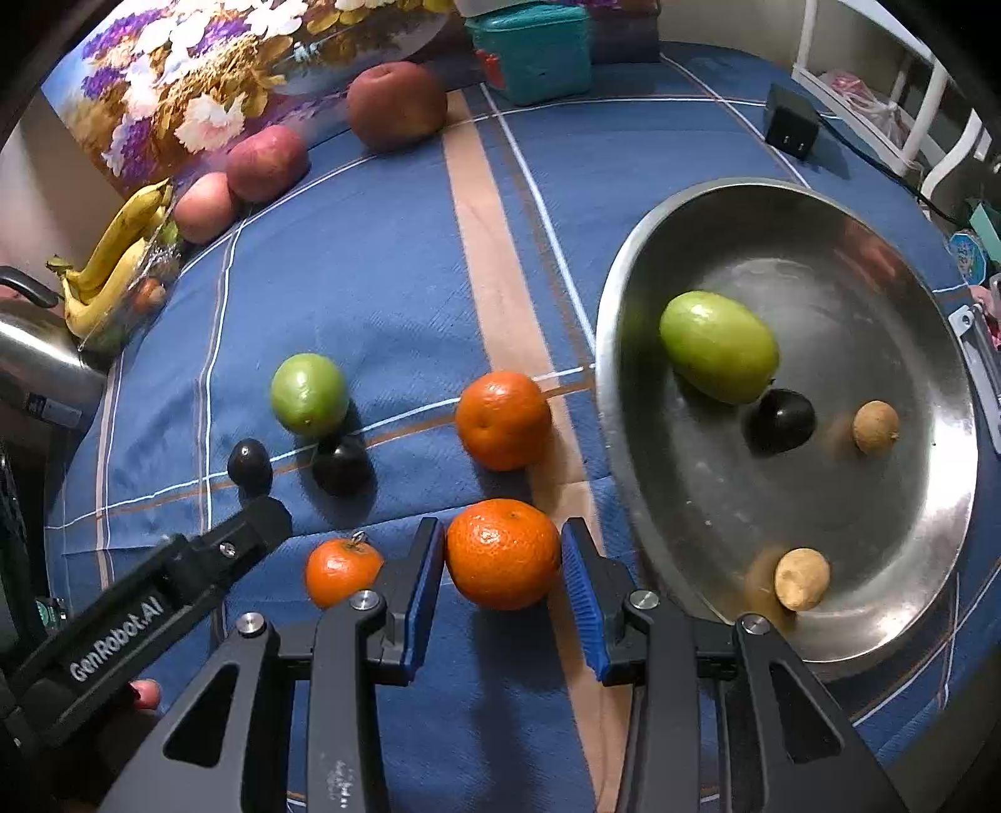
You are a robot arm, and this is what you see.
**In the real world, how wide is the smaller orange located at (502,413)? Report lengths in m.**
0.034 m

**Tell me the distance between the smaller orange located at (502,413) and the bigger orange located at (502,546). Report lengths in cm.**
4.5 cm

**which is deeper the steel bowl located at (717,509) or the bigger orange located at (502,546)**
the steel bowl

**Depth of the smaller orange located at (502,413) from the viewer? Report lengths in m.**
0.132 m

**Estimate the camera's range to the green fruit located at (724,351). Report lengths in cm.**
11.7 cm

